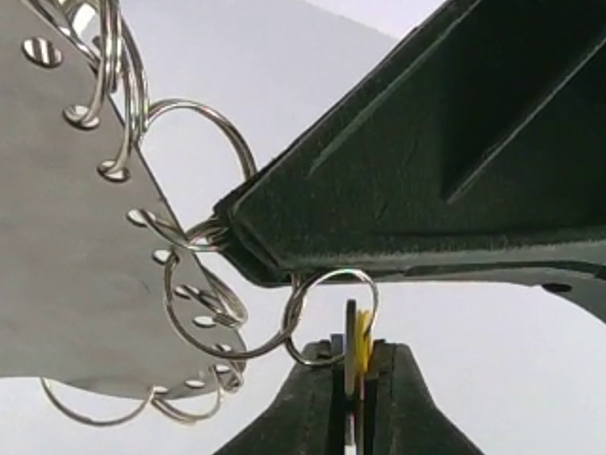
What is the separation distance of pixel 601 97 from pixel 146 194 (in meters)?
0.087

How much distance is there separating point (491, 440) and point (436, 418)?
63.1 cm

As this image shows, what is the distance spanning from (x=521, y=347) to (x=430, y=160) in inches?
25.67

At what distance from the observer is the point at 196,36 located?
0.850 m

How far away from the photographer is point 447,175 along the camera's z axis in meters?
0.128

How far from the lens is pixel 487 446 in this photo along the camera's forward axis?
68.0cm

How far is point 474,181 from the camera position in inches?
5.08

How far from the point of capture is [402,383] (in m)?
0.112

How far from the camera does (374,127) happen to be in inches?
4.92

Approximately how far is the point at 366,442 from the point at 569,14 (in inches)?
3.61

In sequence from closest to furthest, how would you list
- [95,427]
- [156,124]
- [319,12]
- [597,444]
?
[95,427] < [597,444] < [156,124] < [319,12]

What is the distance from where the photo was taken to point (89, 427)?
648mm

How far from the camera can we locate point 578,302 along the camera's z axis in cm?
16.7

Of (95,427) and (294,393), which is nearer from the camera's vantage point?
(294,393)

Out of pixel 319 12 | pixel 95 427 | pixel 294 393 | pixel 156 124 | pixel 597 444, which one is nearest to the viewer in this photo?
pixel 294 393

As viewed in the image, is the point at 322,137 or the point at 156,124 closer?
the point at 322,137

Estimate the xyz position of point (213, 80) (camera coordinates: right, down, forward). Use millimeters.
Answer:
(-95, -158, 829)

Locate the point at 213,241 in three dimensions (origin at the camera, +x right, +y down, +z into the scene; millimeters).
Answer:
(-14, 2, 123)

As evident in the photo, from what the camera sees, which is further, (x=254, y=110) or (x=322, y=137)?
(x=254, y=110)

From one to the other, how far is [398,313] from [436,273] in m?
0.603

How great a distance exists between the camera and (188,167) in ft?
2.553

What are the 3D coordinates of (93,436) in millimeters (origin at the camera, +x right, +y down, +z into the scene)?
(-176, 178, 647)

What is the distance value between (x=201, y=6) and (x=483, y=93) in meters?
0.784
